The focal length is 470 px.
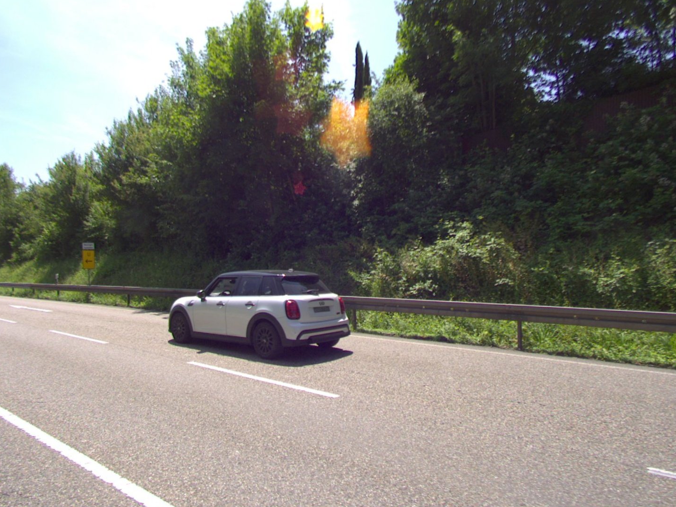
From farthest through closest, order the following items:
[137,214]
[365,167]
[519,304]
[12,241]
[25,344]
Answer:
[12,241] → [137,214] → [365,167] → [519,304] → [25,344]

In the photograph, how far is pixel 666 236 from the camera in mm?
10115

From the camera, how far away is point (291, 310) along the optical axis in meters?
7.18

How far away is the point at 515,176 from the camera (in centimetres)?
1458

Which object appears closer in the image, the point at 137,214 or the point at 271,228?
the point at 271,228

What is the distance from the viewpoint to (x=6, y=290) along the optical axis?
3232 cm

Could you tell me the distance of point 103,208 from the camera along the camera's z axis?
28.0m

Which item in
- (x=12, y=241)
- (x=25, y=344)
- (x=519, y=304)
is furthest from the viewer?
(x=12, y=241)

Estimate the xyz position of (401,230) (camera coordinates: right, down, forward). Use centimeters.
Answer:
(201, -71, 1527)

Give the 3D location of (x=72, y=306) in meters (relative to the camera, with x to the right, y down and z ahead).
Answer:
(-11.39, 2.23, 19.31)

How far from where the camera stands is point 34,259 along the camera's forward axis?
3814 centimetres

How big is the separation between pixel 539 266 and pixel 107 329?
34.2 feet

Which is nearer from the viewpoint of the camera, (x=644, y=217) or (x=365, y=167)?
(x=644, y=217)

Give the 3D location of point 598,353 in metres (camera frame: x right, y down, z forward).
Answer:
(4.46, 1.68, 8.41)

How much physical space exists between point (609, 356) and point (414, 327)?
12.1 feet

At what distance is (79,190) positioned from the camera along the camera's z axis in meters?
30.8

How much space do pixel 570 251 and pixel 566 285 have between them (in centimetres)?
128

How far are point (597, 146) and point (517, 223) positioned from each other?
4139 millimetres

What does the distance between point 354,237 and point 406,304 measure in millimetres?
9273

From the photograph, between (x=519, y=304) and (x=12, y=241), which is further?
(x=12, y=241)

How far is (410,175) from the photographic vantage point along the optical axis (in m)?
16.3

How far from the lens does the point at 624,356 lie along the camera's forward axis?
799cm

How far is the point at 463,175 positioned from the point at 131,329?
36.9 ft
